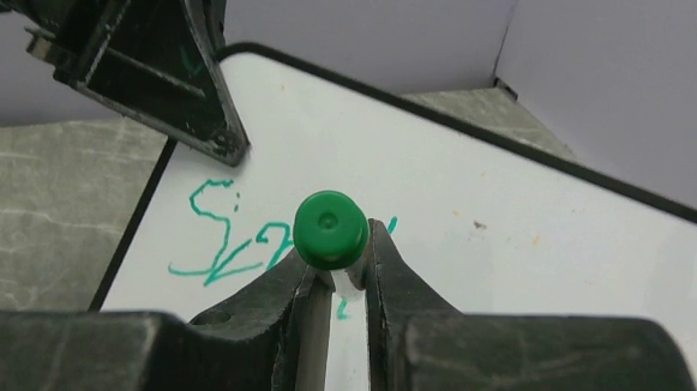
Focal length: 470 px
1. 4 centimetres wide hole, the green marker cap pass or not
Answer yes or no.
yes
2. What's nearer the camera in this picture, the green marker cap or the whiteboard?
the green marker cap
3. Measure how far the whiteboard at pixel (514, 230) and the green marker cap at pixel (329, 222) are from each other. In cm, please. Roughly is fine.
12 centimetres
